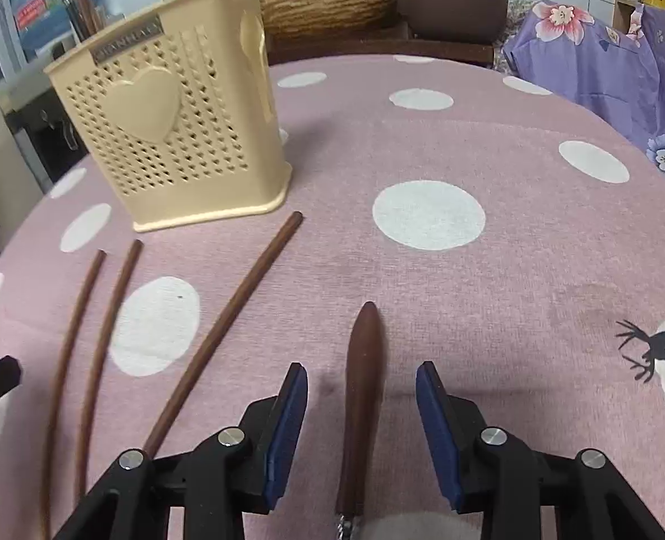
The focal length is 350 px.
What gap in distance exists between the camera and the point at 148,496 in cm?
5.8

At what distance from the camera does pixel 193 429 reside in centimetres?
14.0

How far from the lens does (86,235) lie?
0.274 metres

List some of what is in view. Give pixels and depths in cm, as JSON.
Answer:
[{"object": "spoon", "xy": [359, 409], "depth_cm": 13.5}]

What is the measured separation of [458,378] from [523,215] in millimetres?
124

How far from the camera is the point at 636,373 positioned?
0.115m

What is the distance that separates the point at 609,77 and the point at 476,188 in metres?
0.598

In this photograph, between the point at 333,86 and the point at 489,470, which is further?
the point at 333,86

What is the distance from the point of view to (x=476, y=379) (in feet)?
0.445

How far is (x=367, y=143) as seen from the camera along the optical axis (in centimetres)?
28.2

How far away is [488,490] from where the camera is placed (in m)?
0.060

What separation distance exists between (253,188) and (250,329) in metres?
0.100

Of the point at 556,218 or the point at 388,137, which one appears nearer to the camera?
the point at 556,218

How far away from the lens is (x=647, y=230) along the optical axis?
0.562 ft

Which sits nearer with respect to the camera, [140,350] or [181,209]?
[140,350]

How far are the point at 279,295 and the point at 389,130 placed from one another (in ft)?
0.640

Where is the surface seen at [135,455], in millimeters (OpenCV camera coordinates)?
(-50, 45, 66)

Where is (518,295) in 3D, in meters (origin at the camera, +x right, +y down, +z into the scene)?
(0.096, 0.013, 0.160)
